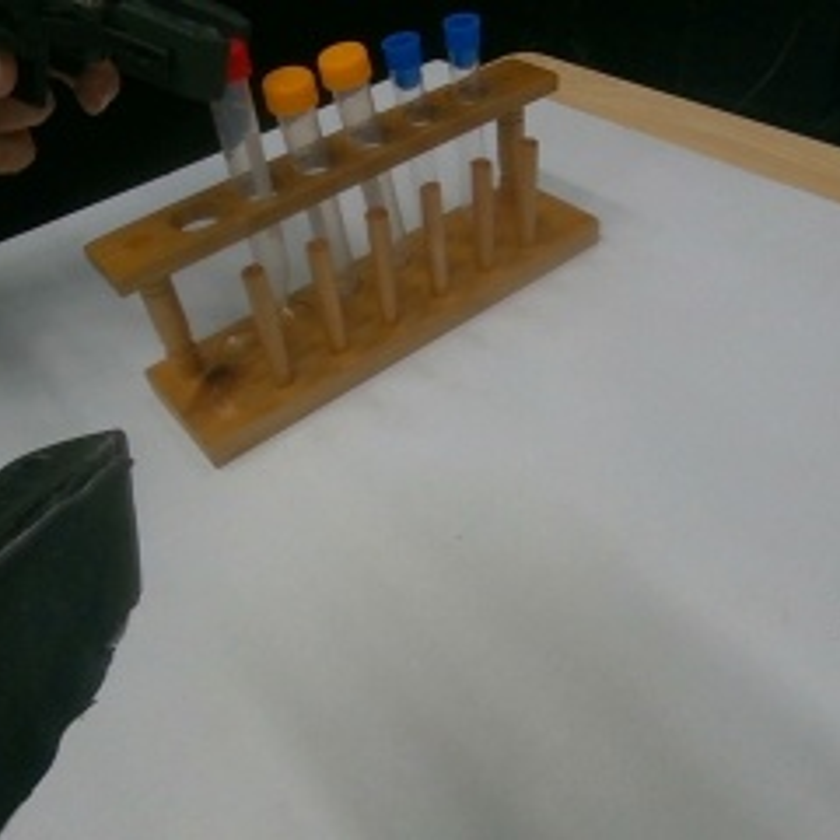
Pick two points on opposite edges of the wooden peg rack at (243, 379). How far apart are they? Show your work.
Physical span ≈ 20.3 cm
Edge pixels: (166, 348), (538, 162)
Apparent span = √((538 − 166)² + (348 − 162)²) = 416 px
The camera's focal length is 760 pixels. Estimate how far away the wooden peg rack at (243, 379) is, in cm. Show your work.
Distance = focal length × physical span / apparent span = 760 × 20.3 / 416 = 37.1 cm
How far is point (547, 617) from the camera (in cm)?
26.3
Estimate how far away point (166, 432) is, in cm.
34.7
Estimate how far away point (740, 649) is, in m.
0.247
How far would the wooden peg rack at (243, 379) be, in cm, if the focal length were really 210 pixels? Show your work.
Distance = focal length × physical span / apparent span = 210 × 20.3 / 416 = 10.2 cm
